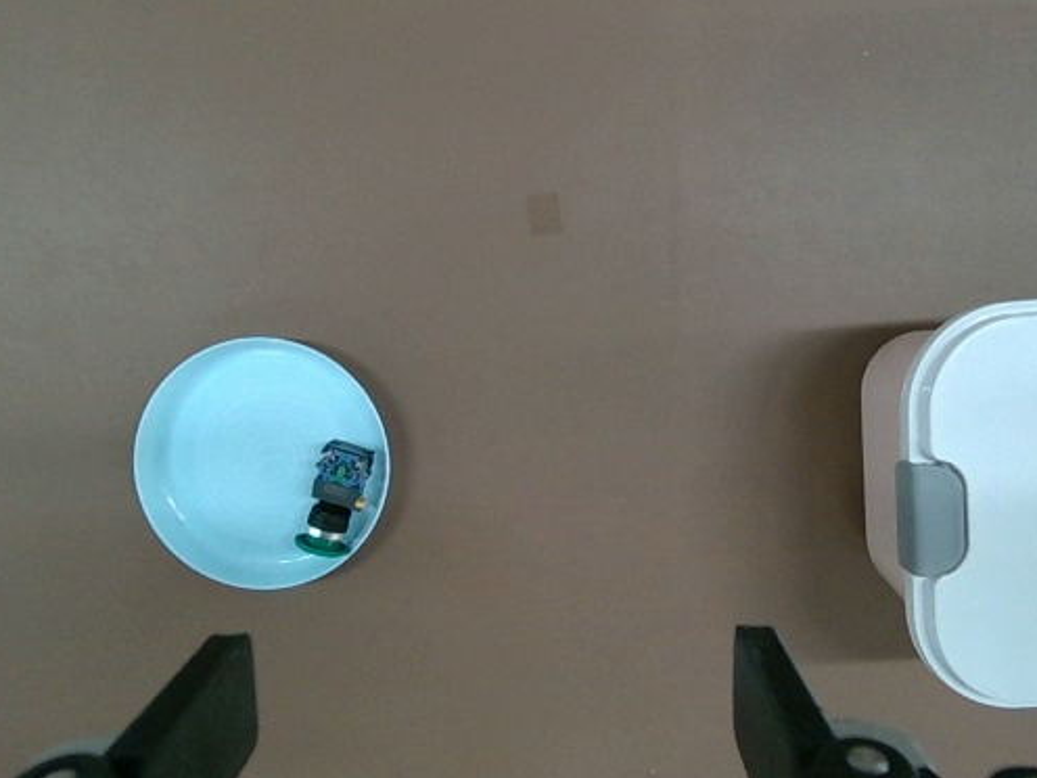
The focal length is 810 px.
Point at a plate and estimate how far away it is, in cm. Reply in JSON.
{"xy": [239, 421], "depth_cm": 59.8}
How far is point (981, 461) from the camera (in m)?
0.453
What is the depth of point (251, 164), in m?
0.590
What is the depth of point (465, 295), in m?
0.597
